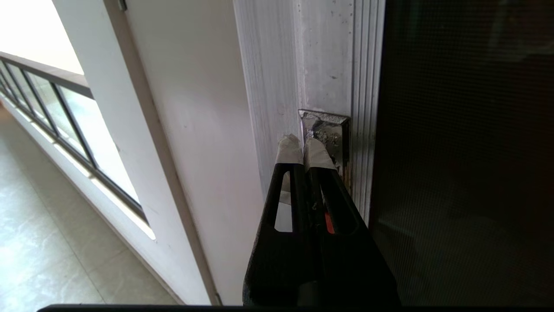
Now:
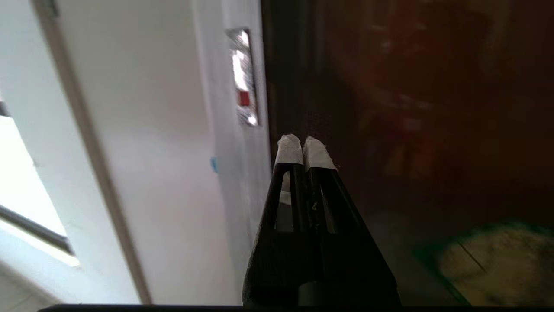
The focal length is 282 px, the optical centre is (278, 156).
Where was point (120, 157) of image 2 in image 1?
[187, 158]
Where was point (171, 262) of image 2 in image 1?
[234, 264]
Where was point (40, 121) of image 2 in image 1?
[118, 112]
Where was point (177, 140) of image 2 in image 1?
[242, 153]
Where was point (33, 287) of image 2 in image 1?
[126, 242]
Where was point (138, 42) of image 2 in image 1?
[201, 39]
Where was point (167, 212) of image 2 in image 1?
[231, 220]
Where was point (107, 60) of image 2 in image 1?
[170, 57]
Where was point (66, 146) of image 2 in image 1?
[139, 138]
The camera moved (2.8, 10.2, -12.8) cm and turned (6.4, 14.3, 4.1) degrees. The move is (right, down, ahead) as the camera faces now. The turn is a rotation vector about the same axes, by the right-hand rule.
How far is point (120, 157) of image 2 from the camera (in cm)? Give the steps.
Match in image 1: (187, 158)
Lens distortion: small
Corrected for the turn = (187, 158) rotated by (-6.4, -14.3, -4.1) degrees = (101, 202)
Shift in y = 202 - 157 = 45 px
Pixels from centre = 202 - 156 = 46 px
Depth = (focal length × move down - pixels from centre × move ahead) / shift = (282 × 10.2 - 46 × (-12.8)) / 45 = (2876.4 - (-588.8)) / 45 = 3465.2 / 45 = 77.0 cm
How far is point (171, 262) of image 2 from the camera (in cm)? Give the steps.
Match in image 1: (234, 264)
Lens distortion: small
Corrected for the turn = (234, 264) rotated by (-6.4, -14.3, -4.1) degrees = (163, 318)
Shift in y = 318 - 262 = 56 px
Pixels from centre = 318 - 156 = 162 px
Depth = (focal length × move down - pixels from centre × move ahead) / shift = (282 × 10.2 - 162 × (-12.8)) / 56 = (2876.4 - (-2073.6)) / 56 = 4950 / 56 = 88.4 cm
